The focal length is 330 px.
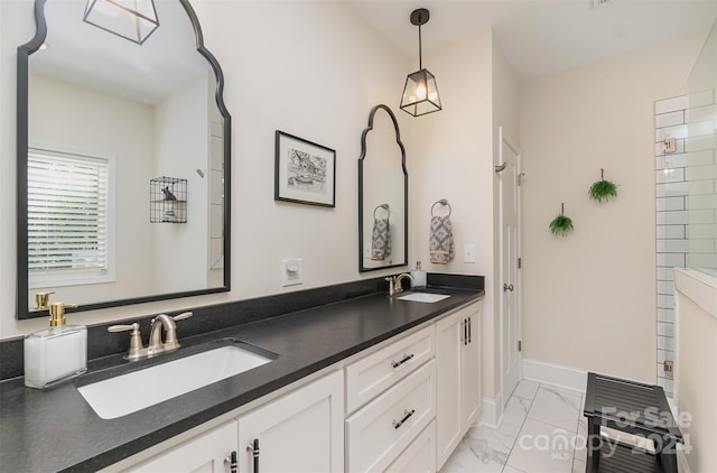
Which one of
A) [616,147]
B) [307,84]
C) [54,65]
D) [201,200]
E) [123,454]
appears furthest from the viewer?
[616,147]

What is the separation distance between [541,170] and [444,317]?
1.98 m

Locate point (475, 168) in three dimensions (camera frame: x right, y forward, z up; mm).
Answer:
(815, 2277, 472)

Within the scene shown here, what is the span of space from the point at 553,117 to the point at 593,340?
192cm

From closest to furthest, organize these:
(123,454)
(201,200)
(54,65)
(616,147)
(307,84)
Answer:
1. (123,454)
2. (54,65)
3. (201,200)
4. (307,84)
5. (616,147)

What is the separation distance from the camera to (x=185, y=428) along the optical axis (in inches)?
25.6

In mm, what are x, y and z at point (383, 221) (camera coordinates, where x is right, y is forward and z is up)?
(175, 2268, 105)

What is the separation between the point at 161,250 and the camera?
1.14 m

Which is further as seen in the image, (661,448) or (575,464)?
(575,464)

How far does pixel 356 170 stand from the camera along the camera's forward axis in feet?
6.77

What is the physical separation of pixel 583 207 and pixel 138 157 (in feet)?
10.1

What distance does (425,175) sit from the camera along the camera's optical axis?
8.30 ft

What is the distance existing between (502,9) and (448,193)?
3.88ft

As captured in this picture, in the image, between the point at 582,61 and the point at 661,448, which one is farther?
the point at 582,61

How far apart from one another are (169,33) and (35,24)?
14.8 inches

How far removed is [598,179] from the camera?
105 inches

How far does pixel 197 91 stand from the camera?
1.26m

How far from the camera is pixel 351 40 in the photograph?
6.67 feet

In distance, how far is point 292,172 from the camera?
1.62 metres

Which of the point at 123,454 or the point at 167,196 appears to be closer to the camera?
the point at 123,454

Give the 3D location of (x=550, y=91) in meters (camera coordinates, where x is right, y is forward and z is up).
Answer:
(1.69, 2.88, 1.28)

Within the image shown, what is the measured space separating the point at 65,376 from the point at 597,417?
6.56ft

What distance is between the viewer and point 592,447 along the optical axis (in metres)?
1.53
